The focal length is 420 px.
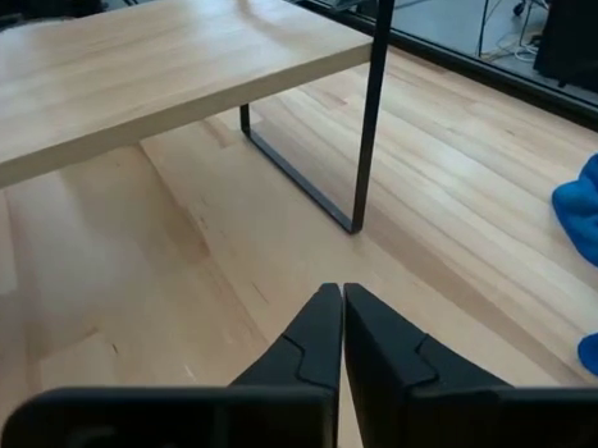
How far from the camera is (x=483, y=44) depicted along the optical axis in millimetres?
2771

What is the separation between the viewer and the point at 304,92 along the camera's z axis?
0.543m

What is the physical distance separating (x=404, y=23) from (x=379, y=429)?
139.41 inches

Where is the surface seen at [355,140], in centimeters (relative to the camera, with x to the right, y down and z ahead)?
(6.0, -8.9, 44.6)

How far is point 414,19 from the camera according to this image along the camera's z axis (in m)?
3.181

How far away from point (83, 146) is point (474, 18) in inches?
141.82

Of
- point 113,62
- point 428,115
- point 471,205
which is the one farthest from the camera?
point 428,115

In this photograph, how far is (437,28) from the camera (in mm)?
3021

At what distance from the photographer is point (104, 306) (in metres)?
0.304

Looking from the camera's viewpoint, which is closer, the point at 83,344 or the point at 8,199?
the point at 83,344

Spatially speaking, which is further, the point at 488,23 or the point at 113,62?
the point at 488,23

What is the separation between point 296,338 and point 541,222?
32.6cm

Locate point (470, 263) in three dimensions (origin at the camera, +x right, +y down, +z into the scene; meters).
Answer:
(0.128, 0.029, 0.307)

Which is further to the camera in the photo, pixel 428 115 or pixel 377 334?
pixel 428 115

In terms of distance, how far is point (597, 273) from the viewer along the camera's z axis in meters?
0.290

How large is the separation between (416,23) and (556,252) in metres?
3.292

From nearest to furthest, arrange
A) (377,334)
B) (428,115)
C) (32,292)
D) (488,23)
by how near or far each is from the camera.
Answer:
(377,334) → (32,292) → (428,115) → (488,23)

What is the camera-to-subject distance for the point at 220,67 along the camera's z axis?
23.3 centimetres

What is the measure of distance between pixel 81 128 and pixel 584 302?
0.317m

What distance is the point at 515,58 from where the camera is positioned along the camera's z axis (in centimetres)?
257.0

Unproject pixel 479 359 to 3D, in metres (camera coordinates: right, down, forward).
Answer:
(0.110, 0.082, 0.250)

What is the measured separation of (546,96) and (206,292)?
1.379ft

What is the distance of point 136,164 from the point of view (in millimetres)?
443
